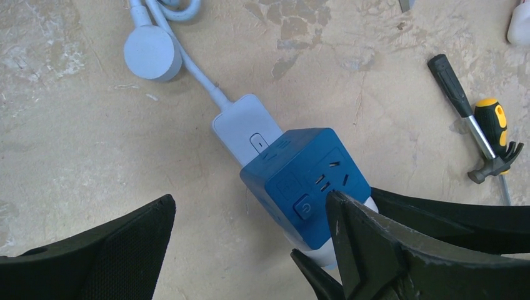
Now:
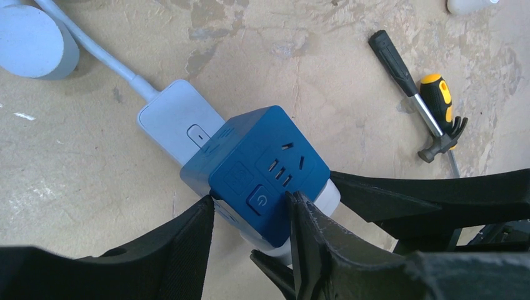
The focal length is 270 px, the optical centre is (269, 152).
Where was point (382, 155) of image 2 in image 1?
[432, 170]
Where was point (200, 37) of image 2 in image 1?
[286, 47]
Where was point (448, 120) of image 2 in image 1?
[502, 144]
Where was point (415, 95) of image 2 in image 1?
[469, 117]
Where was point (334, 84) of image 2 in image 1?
[392, 99]
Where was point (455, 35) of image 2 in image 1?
[513, 64]
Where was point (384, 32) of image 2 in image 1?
[443, 56]
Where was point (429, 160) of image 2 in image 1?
[479, 181]
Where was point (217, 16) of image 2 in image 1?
[301, 32]
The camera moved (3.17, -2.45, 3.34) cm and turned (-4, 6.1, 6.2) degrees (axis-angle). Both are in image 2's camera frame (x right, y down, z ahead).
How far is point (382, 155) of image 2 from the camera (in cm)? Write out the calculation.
Match in image 1: (432, 170)
Lens distortion: small
With the camera's turn undone = (432, 170) rotated by (4, -6.1, -6.2) degrees = (395, 135)
Parallax in y = 135 - 155 = -20 px
Pixels from centre = 135 - 152 = -17 px
Depth = (focal length · move down - pixels from centre · move ahead) / parallax = (270 · (-2.45) - (-17) · 3.34) / (-20) = (-661.5 - (-56.78)) / (-20) = -604.72 / (-20) = 30.2 cm
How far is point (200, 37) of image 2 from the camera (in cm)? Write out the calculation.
Match in image 1: (286, 47)
Lens distortion: small
With the camera's turn undone = (286, 47) rotated by (4, -6.1, -6.2) degrees = (244, 25)
Parallax in x = 244 - 200 = 44 px
Pixels from centre = 244 - 269 = -25 px
Depth = (focal length · move right - pixels from centre · move ahead) / parallax = (270 · 3.17 - (-25) · 3.34) / 44 = (855.9 - (-83.5)) / 44 = 939.4 / 44 = 21.3 cm
